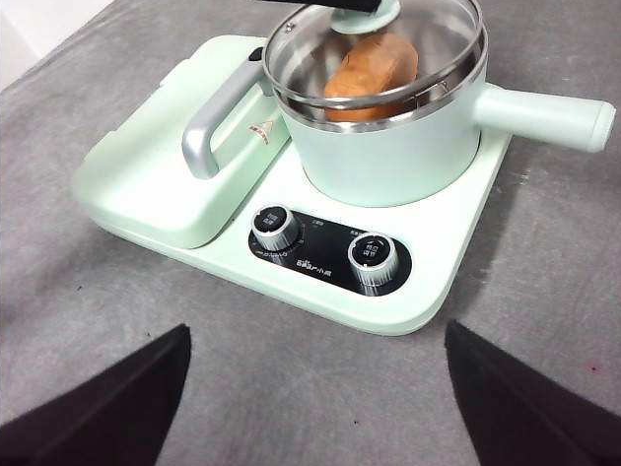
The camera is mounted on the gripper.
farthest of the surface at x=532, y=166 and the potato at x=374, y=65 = The surface at x=532, y=166
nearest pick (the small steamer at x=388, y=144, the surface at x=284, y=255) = The small steamer at x=388, y=144
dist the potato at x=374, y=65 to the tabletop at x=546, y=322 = 22.2cm
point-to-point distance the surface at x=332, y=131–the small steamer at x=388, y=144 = 3.9cm
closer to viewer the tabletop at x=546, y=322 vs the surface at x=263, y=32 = The tabletop at x=546, y=322
